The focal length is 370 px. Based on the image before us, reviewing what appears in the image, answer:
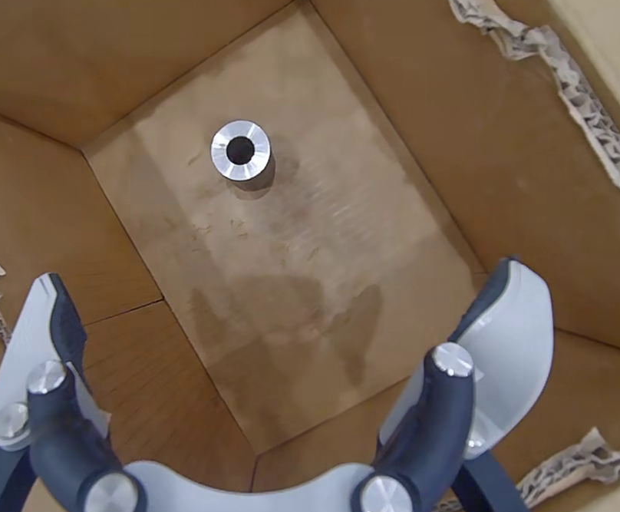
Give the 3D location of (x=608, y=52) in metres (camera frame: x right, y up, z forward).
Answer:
(0.095, 0.064, 0.118)

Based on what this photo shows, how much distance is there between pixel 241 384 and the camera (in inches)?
10.96

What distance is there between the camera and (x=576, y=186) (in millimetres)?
148

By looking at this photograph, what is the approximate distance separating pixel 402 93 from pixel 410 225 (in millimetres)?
92

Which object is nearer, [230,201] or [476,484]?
[476,484]

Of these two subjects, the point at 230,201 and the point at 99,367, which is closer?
the point at 99,367

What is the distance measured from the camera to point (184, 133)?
10.82 inches

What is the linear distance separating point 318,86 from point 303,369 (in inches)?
8.44

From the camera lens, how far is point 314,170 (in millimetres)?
277

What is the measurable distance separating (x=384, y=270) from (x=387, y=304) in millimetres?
25

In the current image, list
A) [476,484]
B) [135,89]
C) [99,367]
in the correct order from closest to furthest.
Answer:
[476,484]
[99,367]
[135,89]

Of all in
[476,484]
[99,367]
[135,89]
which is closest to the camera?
[476,484]

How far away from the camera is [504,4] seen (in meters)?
0.132

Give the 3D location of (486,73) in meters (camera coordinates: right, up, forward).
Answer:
(0.073, 0.075, 0.155)

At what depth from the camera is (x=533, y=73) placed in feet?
0.437

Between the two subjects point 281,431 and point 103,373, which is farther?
point 281,431

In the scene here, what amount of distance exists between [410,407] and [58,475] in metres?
0.071

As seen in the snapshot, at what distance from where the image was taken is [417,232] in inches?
10.94

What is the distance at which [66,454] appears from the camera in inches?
2.47

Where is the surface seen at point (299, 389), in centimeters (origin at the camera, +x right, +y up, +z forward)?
(-1.0, -10.1, 27.9)

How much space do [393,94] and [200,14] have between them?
0.450ft

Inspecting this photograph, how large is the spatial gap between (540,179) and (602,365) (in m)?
0.092

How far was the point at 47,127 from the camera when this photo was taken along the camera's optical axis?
229 mm
